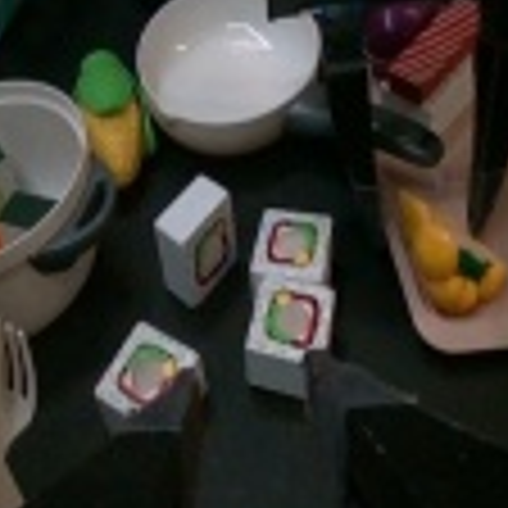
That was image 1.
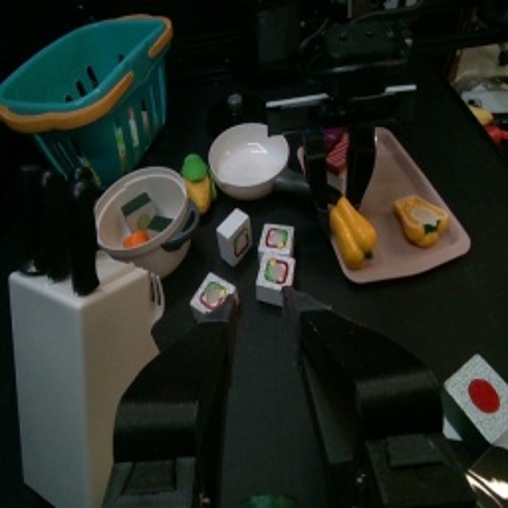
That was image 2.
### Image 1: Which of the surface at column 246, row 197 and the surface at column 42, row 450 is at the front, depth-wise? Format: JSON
{"answer": "surface at column 42, row 450"}

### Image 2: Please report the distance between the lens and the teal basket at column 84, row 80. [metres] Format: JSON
{"answer_m": 0.462}

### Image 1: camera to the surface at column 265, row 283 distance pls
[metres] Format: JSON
{"answer_m": 0.307}

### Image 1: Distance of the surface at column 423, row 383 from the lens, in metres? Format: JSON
{"answer_m": 0.294}

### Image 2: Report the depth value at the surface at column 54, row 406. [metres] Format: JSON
{"answer_m": 0.187}

